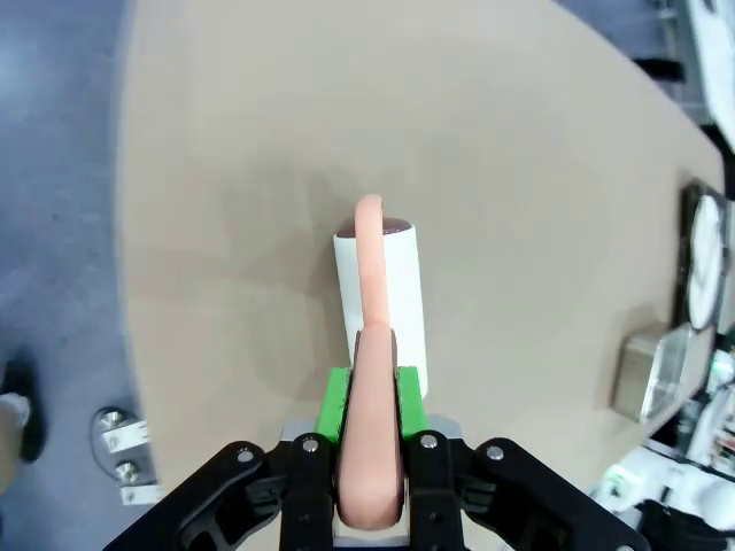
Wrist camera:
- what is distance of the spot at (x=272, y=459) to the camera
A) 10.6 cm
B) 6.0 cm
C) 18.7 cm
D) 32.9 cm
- A)
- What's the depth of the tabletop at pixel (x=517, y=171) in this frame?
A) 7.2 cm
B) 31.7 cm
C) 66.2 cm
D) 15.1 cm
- B)
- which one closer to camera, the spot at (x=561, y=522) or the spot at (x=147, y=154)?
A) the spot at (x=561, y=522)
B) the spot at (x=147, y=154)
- A)
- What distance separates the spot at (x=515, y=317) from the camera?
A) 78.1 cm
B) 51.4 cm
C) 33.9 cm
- C)
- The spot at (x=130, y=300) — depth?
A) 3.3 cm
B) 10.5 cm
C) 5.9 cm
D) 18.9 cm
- D)
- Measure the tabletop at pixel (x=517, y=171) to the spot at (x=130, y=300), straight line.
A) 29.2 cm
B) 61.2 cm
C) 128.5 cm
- A)
